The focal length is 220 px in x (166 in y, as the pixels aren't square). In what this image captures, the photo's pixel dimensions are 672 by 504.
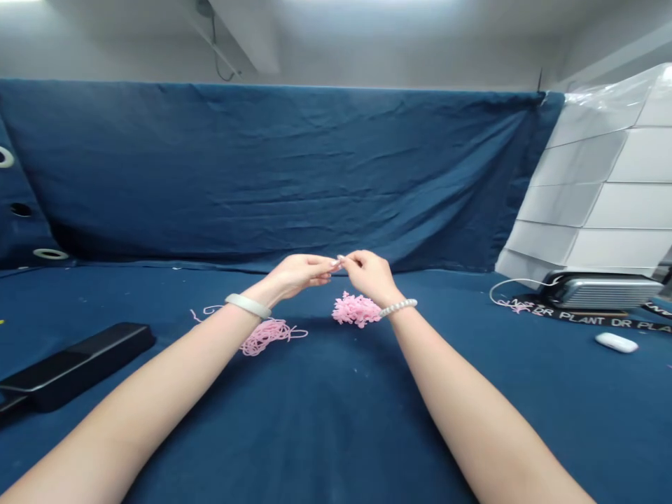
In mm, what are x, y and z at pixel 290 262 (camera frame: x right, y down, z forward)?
(-69, 22, 338)

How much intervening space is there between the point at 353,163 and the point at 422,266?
49.9cm

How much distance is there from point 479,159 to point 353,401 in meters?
0.760

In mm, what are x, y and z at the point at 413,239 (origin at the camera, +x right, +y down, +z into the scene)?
(247, -51, 691)

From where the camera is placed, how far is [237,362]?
0.339 meters

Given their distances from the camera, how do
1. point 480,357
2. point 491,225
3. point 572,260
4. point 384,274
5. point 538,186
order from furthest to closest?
point 491,225
point 538,186
point 572,260
point 480,357
point 384,274

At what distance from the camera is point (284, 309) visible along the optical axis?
49.3cm

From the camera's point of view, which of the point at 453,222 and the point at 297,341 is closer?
the point at 297,341

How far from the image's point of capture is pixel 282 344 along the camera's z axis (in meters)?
0.387

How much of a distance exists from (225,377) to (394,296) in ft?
0.911

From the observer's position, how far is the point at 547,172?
56.9cm

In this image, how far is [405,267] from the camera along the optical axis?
77.2 centimetres

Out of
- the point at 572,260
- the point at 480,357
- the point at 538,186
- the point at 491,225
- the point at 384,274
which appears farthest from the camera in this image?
the point at 491,225

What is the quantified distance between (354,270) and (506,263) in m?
0.691

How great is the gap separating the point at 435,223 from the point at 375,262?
0.448m

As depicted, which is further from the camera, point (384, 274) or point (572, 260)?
point (572, 260)

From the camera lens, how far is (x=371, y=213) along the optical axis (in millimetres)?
674

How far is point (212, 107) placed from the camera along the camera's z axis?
55.5 centimetres

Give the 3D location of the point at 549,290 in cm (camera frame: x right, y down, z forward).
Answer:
(50.2, 12.1, 49.9)

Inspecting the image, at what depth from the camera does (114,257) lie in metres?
0.739

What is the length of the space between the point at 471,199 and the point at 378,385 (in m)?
0.668

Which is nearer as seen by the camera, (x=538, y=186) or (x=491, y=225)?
(x=538, y=186)

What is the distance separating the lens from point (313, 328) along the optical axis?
1.406 ft
